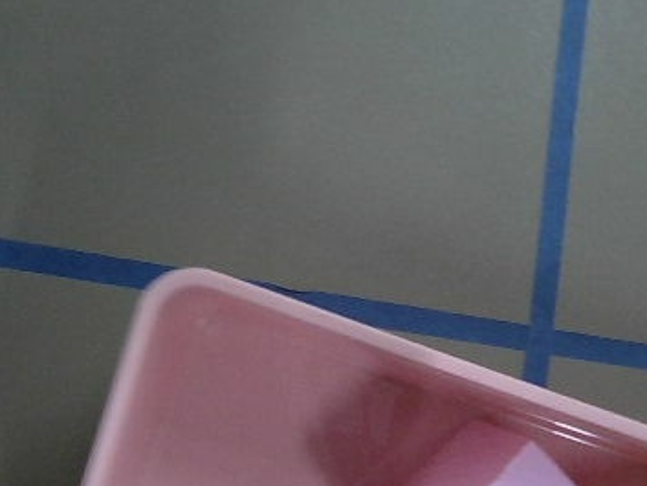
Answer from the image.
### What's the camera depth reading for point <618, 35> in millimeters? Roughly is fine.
358 mm

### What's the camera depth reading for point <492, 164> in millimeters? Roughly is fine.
349 mm

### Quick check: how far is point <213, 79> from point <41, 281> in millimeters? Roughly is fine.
103 mm

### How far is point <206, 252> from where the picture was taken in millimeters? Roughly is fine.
336 mm

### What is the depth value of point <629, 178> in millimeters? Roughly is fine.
353 mm

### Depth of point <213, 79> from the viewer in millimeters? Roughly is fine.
342 mm

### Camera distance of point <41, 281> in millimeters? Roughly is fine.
331 mm

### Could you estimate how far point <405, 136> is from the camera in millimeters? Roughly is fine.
347 mm

